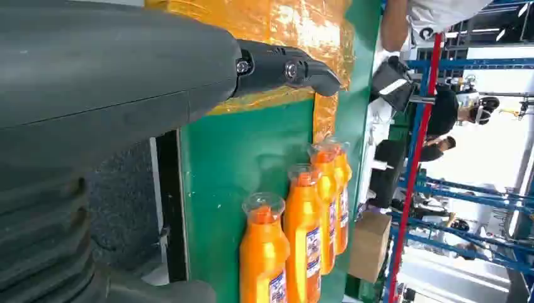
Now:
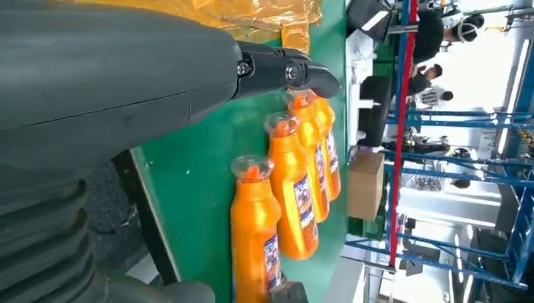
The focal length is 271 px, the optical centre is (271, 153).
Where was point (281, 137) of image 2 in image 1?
[301, 186]
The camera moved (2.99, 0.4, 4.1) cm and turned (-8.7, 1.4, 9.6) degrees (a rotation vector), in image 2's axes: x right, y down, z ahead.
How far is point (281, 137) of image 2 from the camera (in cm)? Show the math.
Match in image 1: (301, 186)
Lens distortion: small
With the camera's turn undone = (301, 186) rotated by (8.7, -1.4, -9.6) degrees = (296, 140)
Shift in x = 296 - 281 = 15 px
Pixels from centre = 296 - 271 = 25 px
Depth = (focal length * move right - pixels from centre * move ahead) / shift = (271 * 2.99 - 25 * 4.1) / 15 = (810.29 - 102.5) / 15 = 707.79 / 15 = 47.2 cm
